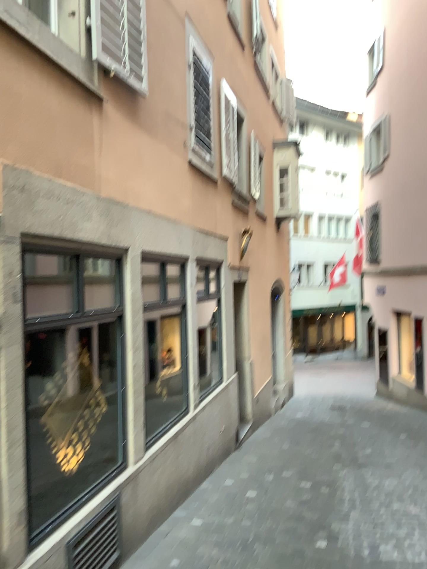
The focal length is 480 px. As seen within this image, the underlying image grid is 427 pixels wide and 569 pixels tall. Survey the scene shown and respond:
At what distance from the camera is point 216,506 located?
174 inches

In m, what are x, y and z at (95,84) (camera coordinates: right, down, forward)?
(-0.80, -1.33, 3.20)

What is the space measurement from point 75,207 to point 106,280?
2.62 feet

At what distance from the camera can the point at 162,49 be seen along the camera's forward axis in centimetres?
443

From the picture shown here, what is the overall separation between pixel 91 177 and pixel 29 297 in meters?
0.93

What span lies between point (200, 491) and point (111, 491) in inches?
69.1

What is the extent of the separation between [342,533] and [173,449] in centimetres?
162

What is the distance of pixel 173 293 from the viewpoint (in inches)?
184

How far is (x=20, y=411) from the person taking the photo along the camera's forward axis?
2373 millimetres

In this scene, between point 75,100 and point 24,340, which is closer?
point 24,340

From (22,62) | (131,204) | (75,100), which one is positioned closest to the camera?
(22,62)

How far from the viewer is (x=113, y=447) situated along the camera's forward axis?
3.56 m

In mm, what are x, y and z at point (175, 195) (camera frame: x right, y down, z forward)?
(-378, -853, 4645)

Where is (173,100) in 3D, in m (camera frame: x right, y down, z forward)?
(-0.41, -1.81, 4.71)

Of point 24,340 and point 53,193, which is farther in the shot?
point 53,193

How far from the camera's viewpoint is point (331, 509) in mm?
4398

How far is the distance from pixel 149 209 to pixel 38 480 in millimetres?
2285

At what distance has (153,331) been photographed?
4.35 meters

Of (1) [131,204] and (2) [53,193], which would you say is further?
(1) [131,204]

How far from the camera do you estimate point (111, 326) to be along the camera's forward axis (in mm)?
3578

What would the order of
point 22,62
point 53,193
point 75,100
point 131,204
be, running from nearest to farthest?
point 22,62 < point 53,193 < point 75,100 < point 131,204

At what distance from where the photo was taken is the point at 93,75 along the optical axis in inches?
125

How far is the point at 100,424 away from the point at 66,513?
0.68 m
